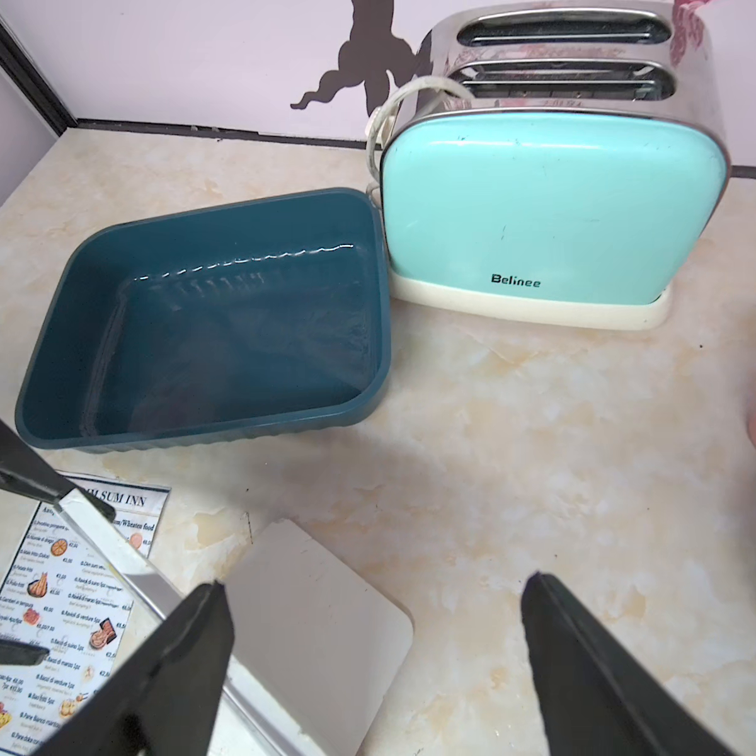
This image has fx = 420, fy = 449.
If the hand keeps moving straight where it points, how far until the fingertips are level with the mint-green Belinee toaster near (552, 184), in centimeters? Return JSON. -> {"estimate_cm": 26.6}
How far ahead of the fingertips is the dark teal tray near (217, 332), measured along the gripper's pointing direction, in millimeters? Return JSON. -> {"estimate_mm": 390}
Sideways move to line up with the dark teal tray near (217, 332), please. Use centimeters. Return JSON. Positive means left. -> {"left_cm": 18.8}
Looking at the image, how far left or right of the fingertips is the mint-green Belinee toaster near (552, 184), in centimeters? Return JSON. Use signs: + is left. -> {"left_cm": -12.5}
